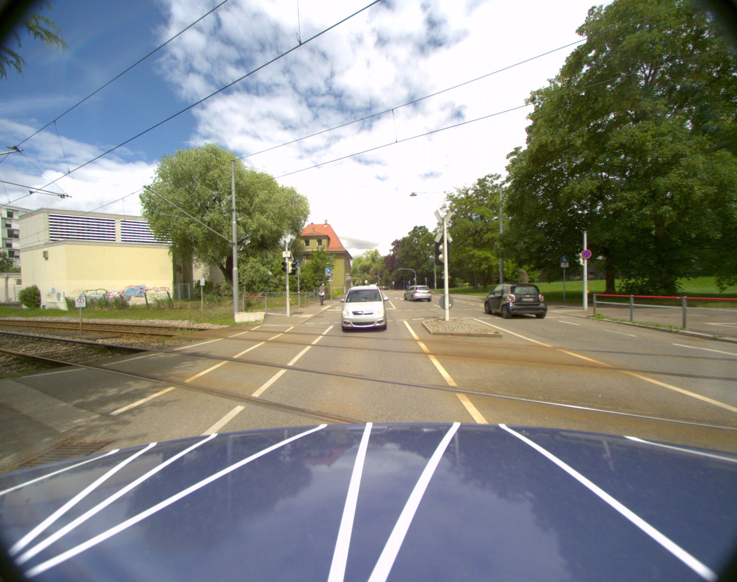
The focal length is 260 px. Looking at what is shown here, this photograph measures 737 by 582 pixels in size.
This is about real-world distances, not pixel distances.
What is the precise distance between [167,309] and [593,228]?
29686 millimetres

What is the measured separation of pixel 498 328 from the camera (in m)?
7.55

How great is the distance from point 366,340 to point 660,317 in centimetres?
1058

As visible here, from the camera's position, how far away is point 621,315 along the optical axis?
10.0m

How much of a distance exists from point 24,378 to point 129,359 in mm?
2073

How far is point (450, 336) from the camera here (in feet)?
24.3

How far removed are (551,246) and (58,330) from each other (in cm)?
3054

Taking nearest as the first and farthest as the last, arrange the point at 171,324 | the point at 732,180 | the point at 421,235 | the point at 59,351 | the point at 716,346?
the point at 716,346, the point at 59,351, the point at 732,180, the point at 171,324, the point at 421,235

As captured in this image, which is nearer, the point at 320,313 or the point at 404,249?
the point at 320,313

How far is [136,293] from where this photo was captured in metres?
29.0

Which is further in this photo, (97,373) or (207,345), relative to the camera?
(207,345)

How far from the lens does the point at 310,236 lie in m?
40.9

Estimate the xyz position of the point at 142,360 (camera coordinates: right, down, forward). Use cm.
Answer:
(-593, 173, 675)

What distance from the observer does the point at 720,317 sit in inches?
336

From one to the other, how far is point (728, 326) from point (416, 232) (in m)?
71.0

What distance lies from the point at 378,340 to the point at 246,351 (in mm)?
3935

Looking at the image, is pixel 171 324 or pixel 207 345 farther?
pixel 171 324

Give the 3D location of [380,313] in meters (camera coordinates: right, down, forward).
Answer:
(0.36, 0.69, 9.23)

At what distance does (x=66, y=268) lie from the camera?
26.8 m

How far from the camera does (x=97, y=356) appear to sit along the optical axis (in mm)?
8174

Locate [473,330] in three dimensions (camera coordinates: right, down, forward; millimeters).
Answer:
(3077, 1100, 7706)

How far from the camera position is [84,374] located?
5.71 meters

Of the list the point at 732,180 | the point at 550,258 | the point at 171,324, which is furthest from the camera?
the point at 550,258
